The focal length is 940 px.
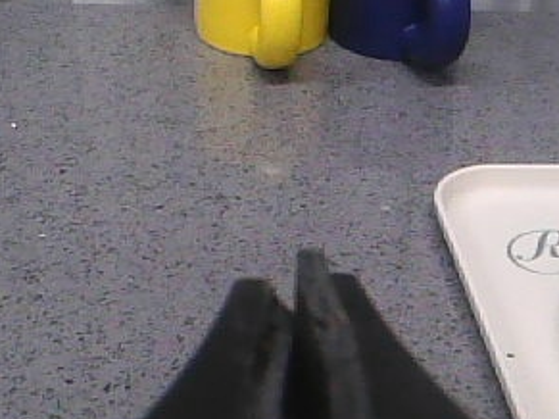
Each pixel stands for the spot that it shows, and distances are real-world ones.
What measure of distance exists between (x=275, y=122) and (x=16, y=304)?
192 millimetres

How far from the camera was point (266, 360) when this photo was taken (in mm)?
99

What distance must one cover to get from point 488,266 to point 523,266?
0.015m

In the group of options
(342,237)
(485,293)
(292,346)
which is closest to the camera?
(292,346)

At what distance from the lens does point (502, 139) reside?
0.508 meters

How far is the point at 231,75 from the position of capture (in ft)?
1.850

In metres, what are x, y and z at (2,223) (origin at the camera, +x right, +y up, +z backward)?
(-0.123, -0.006, -0.423)

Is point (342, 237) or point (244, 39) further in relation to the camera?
point (244, 39)

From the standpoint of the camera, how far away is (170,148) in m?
0.485

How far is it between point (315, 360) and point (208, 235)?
0.319 metres

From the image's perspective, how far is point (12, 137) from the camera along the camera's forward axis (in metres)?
0.491

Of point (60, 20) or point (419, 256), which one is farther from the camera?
point (60, 20)

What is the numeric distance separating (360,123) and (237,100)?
2.85 inches

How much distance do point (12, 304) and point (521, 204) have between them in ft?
0.769

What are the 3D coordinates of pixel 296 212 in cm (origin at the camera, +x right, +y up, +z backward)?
(0.8, -0.1, -43.9)

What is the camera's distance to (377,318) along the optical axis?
10.9cm

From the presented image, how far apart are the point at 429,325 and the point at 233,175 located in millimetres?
137

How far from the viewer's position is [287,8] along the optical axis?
1.733 feet

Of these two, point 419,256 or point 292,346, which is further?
point 419,256

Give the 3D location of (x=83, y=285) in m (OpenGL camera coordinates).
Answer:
(-0.080, -0.030, -0.388)

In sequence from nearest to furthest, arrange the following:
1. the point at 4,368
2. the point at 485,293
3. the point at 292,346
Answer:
1. the point at 292,346
2. the point at 4,368
3. the point at 485,293

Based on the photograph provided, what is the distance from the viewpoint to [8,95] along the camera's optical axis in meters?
0.532

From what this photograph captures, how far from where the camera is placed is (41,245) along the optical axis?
0.410 meters
